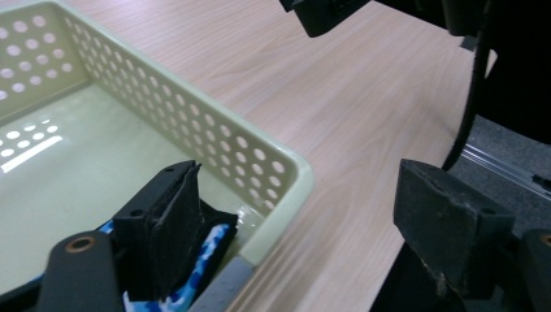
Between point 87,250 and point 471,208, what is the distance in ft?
0.284

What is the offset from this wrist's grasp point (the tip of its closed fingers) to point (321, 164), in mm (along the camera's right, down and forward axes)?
(34, 2, 155)

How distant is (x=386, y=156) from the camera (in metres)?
0.282

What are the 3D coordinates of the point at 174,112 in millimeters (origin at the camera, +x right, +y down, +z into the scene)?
(-78, -34, 222)

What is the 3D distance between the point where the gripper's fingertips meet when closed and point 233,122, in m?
0.082

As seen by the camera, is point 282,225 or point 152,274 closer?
point 152,274

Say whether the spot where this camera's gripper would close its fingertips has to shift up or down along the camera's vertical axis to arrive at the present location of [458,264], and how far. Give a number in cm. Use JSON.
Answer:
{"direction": "down", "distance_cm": 2.0}

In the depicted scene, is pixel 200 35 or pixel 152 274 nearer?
pixel 152 274

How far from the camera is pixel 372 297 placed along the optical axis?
20.0cm

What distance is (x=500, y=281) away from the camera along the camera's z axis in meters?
0.064

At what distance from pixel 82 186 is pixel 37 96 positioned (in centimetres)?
12.2

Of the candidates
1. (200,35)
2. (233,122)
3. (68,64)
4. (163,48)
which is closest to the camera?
(233,122)

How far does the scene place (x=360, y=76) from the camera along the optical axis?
36.4cm

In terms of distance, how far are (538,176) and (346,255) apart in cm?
142.2

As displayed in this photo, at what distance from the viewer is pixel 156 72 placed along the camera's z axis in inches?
8.01

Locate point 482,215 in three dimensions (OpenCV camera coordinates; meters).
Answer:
(0.047, 0.013, 0.063)

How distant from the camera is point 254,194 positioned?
0.216 metres

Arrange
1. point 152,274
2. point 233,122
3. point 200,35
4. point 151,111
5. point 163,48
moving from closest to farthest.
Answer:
point 152,274 < point 233,122 < point 151,111 < point 163,48 < point 200,35

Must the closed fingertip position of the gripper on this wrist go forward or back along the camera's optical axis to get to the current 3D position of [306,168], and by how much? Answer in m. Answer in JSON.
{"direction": "forward", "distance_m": 0.048}

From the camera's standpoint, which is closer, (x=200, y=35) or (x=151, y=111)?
(x=151, y=111)

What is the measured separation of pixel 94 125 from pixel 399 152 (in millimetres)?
302

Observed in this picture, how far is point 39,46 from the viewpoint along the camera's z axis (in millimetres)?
257

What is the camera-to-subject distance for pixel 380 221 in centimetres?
23.8

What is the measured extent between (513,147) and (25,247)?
1.644 m

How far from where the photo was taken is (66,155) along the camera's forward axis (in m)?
0.245

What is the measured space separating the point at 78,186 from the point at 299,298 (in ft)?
0.639

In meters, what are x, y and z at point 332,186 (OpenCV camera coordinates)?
(0.052, 0.028, 0.254)
